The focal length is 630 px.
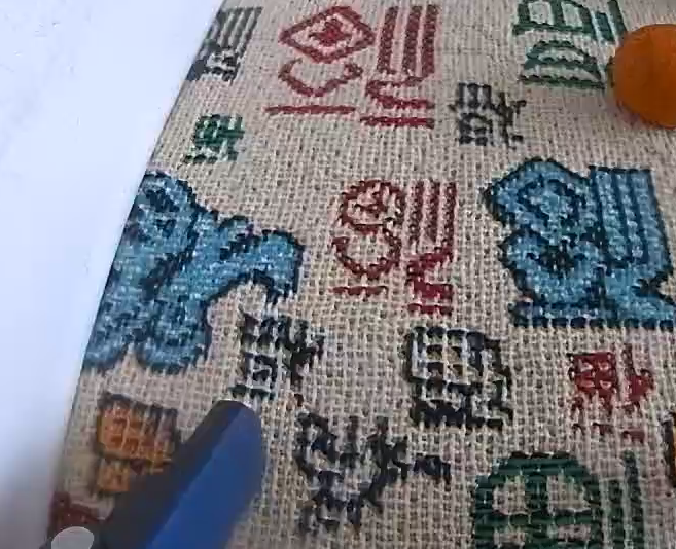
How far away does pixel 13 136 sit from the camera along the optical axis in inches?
4.50

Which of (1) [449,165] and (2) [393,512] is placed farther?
(1) [449,165]

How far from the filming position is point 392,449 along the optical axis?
0.122 meters

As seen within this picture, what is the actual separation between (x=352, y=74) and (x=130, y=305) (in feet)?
0.308

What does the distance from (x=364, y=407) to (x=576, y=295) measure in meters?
0.053

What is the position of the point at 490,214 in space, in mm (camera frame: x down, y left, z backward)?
(-15, -37, -150)

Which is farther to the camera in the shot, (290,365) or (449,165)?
(449,165)

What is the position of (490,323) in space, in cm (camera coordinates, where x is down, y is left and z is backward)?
(1.1, -3.3, -13.4)

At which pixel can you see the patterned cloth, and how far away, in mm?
[569,263], 139 mm

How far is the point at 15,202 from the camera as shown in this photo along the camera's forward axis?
0.383 ft

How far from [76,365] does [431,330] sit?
0.272 feet

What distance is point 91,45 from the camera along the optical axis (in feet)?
0.460

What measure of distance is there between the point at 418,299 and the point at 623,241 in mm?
52

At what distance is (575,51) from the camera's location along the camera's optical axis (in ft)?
0.597

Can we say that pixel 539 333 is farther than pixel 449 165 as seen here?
No

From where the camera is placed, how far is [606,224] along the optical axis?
0.143m

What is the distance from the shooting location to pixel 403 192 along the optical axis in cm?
15.8

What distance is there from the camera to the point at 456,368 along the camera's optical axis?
130 millimetres
